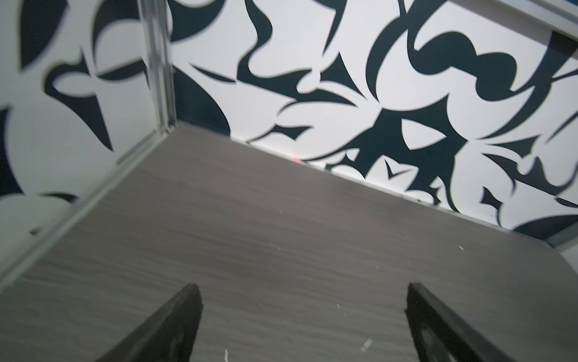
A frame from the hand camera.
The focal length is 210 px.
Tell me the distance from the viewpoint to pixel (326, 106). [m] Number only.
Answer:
0.491
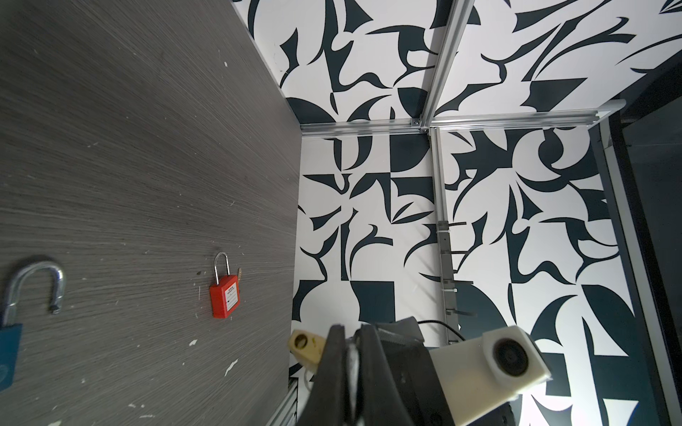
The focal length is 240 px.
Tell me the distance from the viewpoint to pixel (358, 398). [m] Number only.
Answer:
0.068
